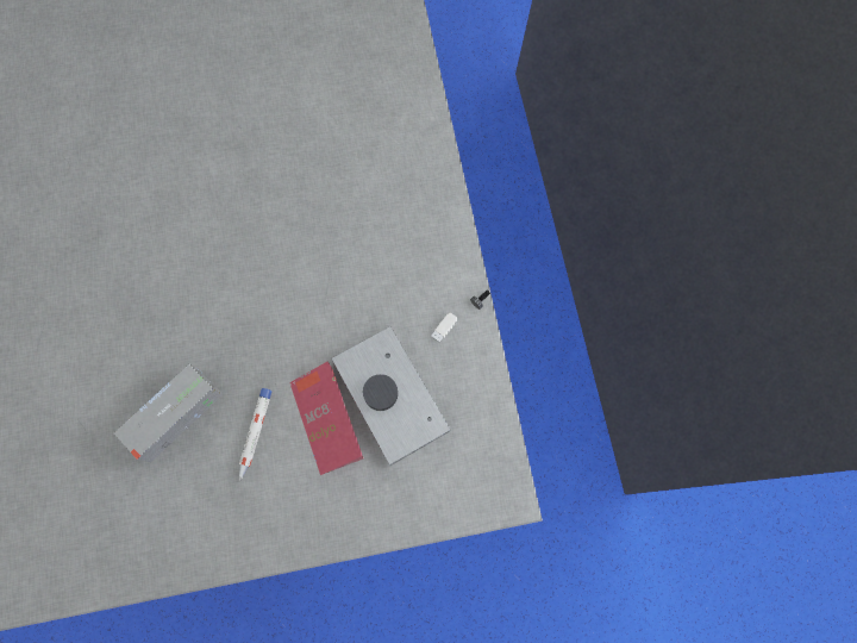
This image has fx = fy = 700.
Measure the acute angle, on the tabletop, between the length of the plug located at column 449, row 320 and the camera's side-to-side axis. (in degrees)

54°

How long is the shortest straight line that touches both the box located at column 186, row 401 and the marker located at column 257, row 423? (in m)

0.048 m

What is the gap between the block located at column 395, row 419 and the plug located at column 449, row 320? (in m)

0.042 m

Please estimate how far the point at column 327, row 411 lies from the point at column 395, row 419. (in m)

0.086 m

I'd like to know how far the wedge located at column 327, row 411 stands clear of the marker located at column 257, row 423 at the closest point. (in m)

0.025 m

